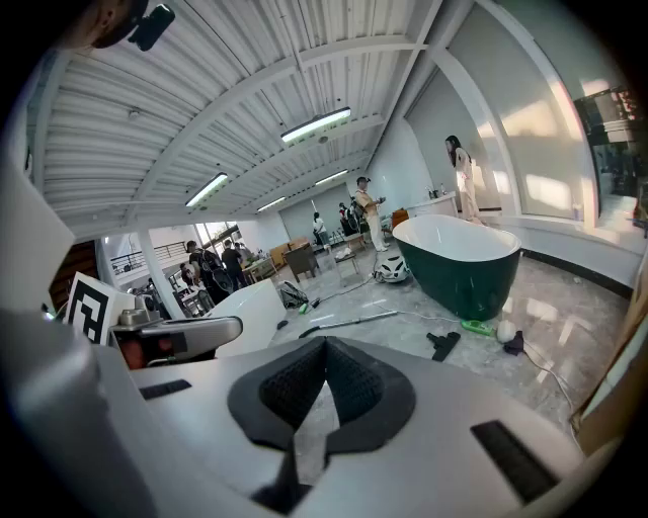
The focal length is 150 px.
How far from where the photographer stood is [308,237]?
5451 mm

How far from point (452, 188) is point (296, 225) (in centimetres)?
466.0

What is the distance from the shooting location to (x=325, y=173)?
16.135 feet

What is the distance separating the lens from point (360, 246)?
471.0 centimetres

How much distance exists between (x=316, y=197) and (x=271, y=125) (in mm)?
3266

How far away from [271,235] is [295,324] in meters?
4.324

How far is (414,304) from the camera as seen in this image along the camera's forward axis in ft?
4.293

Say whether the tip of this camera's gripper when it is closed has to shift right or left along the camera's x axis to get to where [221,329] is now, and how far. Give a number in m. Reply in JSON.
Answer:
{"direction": "left", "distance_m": 0.093}

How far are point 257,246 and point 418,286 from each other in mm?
5462

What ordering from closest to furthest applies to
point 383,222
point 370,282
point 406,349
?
1. point 406,349
2. point 370,282
3. point 383,222

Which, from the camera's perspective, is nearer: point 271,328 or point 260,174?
point 271,328

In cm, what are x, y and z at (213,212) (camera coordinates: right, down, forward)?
(-370.6, -153.1, 426.7)

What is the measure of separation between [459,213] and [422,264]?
1.860 meters

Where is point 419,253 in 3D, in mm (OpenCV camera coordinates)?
(748, -48, 1110)

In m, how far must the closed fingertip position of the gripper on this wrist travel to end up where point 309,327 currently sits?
1.722

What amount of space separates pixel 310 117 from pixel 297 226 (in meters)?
3.605

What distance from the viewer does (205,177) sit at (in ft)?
8.063

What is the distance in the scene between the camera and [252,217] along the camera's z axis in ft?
17.654

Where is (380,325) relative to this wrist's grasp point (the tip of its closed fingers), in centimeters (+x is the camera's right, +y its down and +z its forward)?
(48.9, 53.3, 115.0)

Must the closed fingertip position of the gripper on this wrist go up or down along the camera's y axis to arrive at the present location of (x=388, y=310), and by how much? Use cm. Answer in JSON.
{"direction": "down", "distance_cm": 44.7}

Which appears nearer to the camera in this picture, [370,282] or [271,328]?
[271,328]

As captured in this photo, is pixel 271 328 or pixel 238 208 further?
pixel 238 208

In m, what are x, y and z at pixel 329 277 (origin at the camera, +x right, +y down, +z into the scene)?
(0.076, 0.369, 3.052)

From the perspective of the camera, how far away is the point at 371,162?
4914 millimetres

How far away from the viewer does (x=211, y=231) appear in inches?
196.71

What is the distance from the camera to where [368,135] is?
3.434 meters

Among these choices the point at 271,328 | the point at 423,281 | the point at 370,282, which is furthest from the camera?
the point at 370,282
